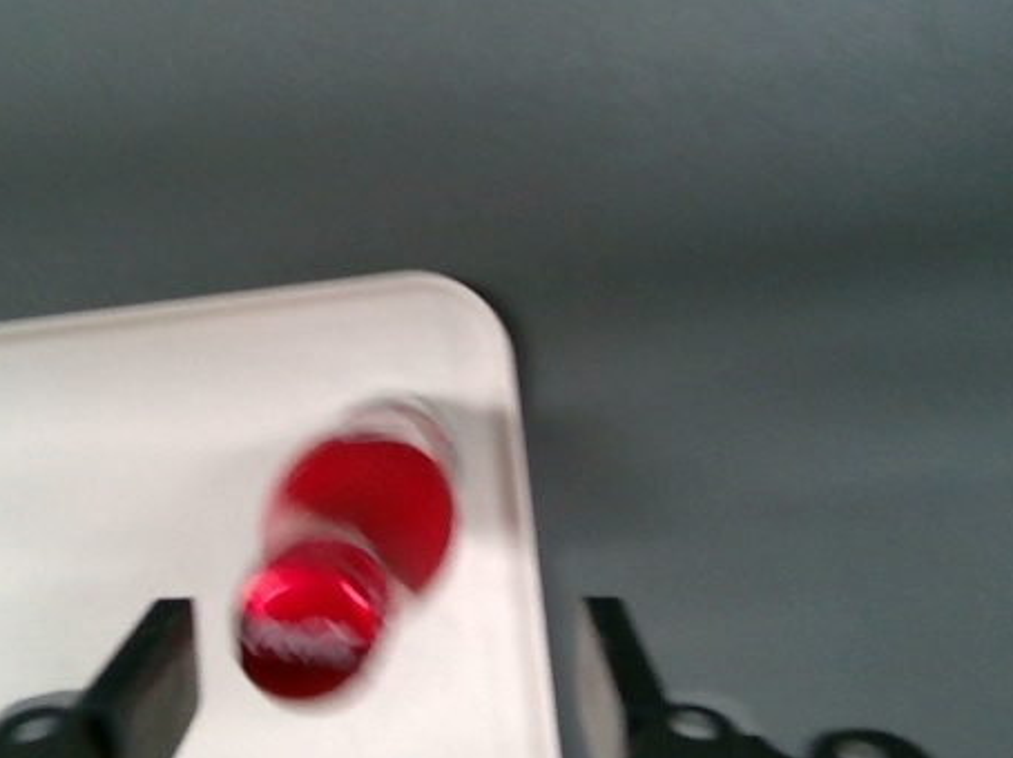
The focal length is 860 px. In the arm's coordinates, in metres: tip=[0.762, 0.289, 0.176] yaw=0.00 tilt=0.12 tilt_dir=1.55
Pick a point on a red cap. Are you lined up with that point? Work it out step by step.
Red cap: pixel (315, 603)
Spot straight below the gripper: (378, 625)
Gap right in the image: about -0.012 m
Gap up in the image: about 0.005 m
Image right, in the arm's axes = (cos(yaw), sin(yaw)) = (cos(0.00), sin(0.00)) = (1.000, 0.000)
Image up, in the arm's axes = (-sin(yaw), cos(yaw)) = (0.000, 1.000)
Move = gap right * image right + gap up * image up = -0.012 * (1.000, 0.000) + 0.005 * (0.000, 1.000) = (-0.012, 0.005) m
New position = tip + move = (0.762, 0.289) + (-0.012, 0.005) = (0.750, 0.294) m
Length of the move = sqrt((-0.012)^2 + 0.005^2) = 0.013 m
Lined up (within 0.02 m)? 0.013 < 0.02, so yes
